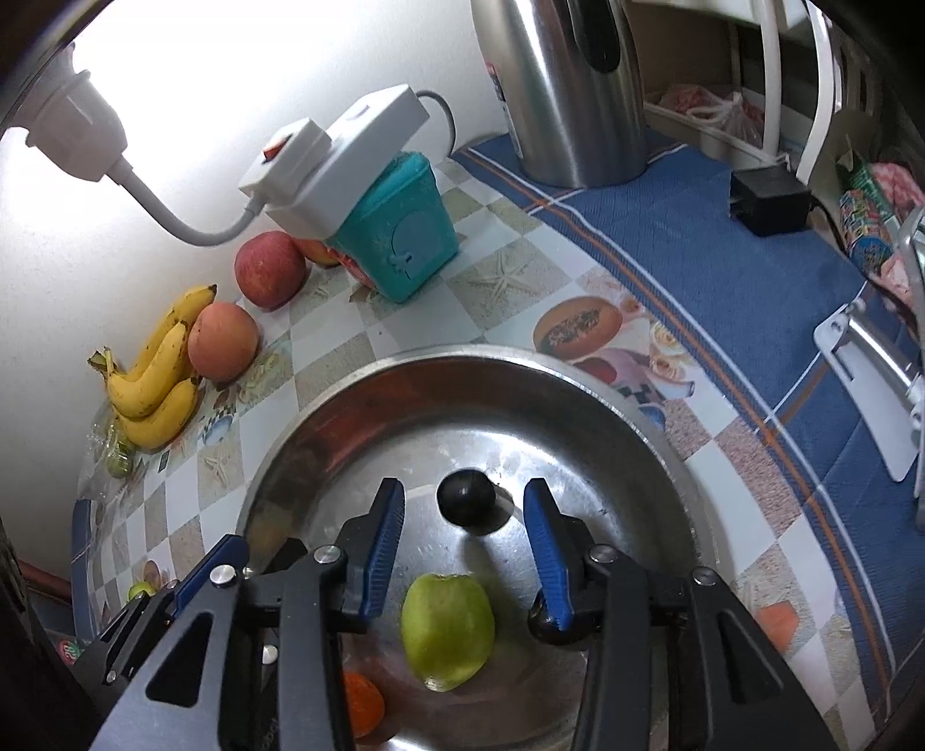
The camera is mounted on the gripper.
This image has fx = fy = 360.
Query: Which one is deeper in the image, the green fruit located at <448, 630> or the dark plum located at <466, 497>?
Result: The dark plum.
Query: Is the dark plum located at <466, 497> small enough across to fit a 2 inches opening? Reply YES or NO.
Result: YES.
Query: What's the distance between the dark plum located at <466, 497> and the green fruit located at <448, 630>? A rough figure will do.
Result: Roughly 5 centimeters.
